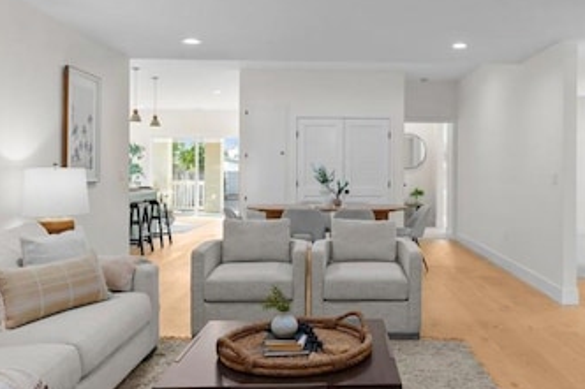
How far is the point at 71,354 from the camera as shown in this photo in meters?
2.75

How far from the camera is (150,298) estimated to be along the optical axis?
393 centimetres

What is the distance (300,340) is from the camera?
8.69 ft

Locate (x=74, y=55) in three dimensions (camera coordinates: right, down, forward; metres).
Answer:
(-1.86, -1.21, 5.35)

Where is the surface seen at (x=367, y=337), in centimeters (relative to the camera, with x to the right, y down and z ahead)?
(34, 64, 266)

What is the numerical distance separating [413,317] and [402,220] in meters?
5.06

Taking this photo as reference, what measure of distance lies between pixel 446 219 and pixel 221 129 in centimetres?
595

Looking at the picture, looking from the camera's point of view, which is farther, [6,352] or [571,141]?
[571,141]

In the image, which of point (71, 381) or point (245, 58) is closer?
point (71, 381)

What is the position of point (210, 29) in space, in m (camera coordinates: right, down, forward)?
(-0.68, -1.40, 5.07)

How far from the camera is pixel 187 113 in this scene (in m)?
14.1

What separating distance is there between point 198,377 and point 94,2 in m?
3.06

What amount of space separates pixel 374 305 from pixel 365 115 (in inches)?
181

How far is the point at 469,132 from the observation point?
28.6 feet

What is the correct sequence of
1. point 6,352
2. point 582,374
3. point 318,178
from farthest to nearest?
point 318,178, point 582,374, point 6,352

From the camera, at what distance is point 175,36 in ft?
17.7

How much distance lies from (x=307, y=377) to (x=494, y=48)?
4291 millimetres

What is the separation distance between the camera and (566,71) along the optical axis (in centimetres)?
516

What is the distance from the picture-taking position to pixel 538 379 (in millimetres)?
3429

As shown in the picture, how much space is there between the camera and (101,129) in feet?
19.5

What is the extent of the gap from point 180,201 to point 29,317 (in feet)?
38.5

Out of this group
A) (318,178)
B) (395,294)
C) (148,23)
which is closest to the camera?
(395,294)

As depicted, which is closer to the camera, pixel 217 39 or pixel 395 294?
pixel 395 294
